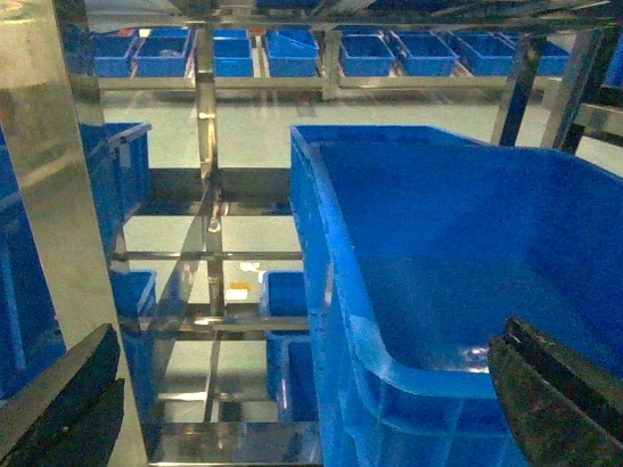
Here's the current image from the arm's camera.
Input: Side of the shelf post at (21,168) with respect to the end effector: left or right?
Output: left
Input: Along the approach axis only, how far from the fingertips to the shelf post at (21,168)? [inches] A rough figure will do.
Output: about 5 in
